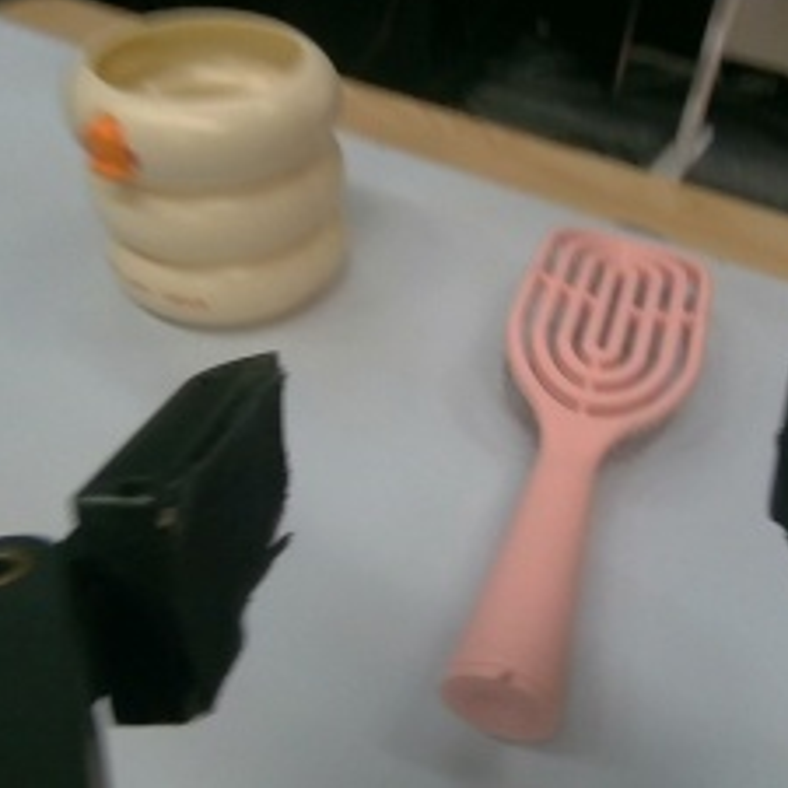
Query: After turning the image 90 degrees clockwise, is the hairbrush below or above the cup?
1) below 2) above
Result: 1)
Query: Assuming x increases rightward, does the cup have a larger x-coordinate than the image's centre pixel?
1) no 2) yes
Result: 1)
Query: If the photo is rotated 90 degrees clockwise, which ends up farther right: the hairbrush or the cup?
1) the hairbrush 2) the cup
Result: 2)
